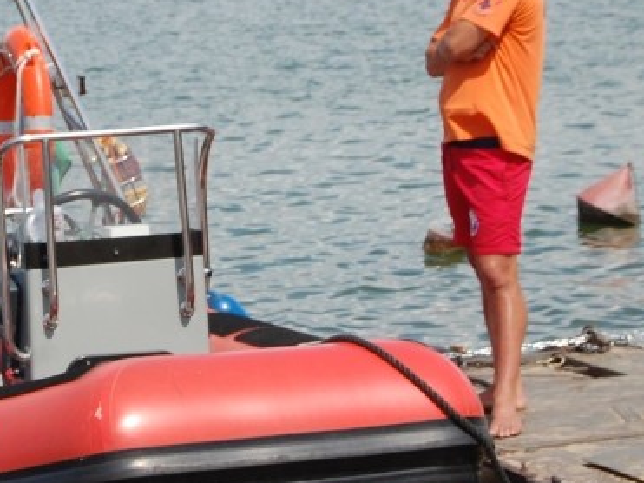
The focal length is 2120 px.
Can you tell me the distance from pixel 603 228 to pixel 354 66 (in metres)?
13.0

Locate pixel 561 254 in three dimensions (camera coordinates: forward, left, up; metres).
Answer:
(13.27, -1.48, -0.08)

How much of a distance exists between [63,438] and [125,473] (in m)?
0.22

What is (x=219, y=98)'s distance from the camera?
23.4 meters

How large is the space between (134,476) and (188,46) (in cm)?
2648

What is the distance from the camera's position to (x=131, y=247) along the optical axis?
641cm

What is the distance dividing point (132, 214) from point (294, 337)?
0.74m

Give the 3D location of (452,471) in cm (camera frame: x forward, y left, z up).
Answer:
(560, -34, -60)

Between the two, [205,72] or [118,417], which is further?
[205,72]

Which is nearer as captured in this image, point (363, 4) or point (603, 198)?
point (603, 198)

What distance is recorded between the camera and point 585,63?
85.2 feet

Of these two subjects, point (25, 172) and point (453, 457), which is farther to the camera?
point (25, 172)

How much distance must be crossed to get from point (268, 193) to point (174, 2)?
90.6 ft

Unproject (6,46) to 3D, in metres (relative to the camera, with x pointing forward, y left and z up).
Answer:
(8.73, 1.31, 0.81)

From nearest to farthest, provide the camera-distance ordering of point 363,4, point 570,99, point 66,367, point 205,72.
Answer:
point 66,367 → point 570,99 → point 205,72 → point 363,4

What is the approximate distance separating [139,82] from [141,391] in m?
21.1

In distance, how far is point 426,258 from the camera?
1317 centimetres

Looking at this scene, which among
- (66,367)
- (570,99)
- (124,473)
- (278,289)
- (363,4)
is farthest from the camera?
(363,4)

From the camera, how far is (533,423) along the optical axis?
6.93 metres

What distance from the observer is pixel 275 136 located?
19.5 meters

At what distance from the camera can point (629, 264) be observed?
1287 cm

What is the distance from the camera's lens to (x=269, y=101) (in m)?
22.7

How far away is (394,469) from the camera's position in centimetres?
552
